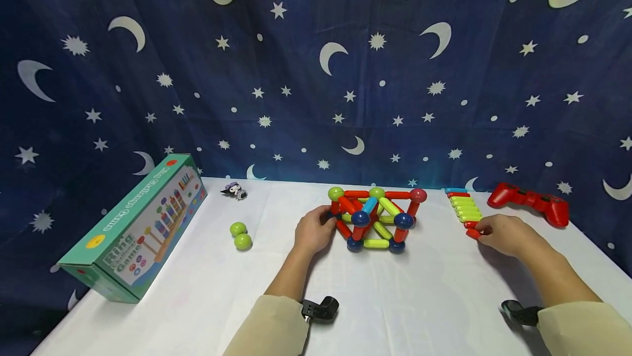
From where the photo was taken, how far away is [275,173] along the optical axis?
698 millimetres

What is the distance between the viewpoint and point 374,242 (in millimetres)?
480

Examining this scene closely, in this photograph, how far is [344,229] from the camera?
517mm

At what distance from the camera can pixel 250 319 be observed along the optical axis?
1.079ft

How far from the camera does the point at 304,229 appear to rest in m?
0.46

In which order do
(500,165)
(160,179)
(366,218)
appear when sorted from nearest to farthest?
(366,218) → (160,179) → (500,165)

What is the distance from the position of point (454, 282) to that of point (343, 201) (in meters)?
0.26

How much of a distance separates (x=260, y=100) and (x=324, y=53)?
0.642ft

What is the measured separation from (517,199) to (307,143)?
54.9 centimetres

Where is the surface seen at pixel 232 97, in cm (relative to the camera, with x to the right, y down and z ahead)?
(-20.2, -21.5, 56.1)

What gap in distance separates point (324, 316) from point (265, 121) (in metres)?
0.49

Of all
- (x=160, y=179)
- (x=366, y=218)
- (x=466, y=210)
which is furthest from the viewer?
(x=466, y=210)

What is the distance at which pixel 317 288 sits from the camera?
0.42m

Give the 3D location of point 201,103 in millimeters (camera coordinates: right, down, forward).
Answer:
(-283, -203, 572)

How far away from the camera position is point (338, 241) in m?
0.51

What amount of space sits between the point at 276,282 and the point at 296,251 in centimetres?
6.6

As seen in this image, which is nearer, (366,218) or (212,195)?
(366,218)

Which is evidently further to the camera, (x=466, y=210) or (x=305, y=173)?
(x=305, y=173)

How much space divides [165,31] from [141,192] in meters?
0.37

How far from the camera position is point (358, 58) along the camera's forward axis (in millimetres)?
495

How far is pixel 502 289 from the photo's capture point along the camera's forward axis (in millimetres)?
423

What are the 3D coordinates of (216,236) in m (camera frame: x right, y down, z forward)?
(-0.227, 0.149, 0.527)

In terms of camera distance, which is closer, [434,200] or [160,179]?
[160,179]
